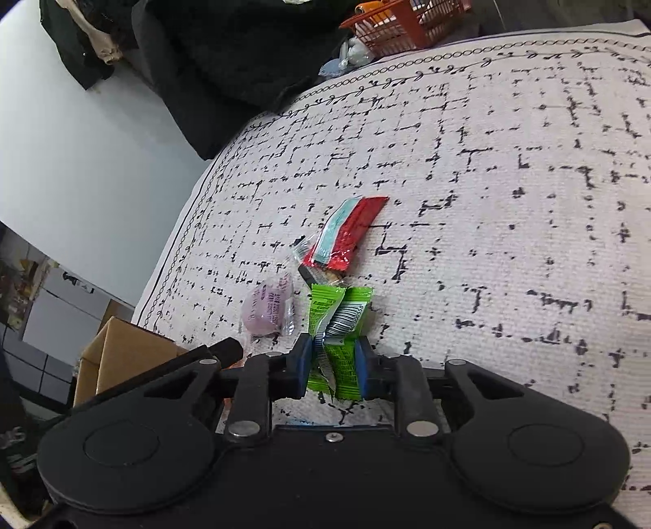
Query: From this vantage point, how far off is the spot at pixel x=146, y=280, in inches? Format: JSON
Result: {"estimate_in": 47.5}
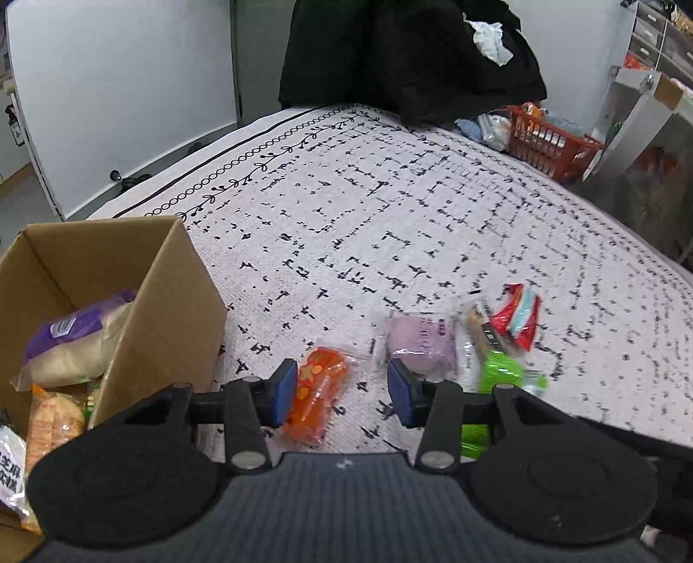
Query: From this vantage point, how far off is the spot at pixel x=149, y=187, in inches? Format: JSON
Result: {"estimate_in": 11.9}
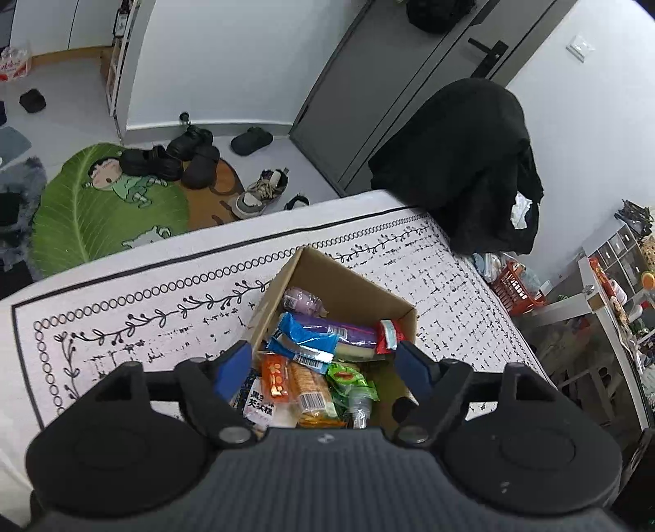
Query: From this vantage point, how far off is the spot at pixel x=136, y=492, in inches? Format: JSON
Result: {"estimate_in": 1.4}
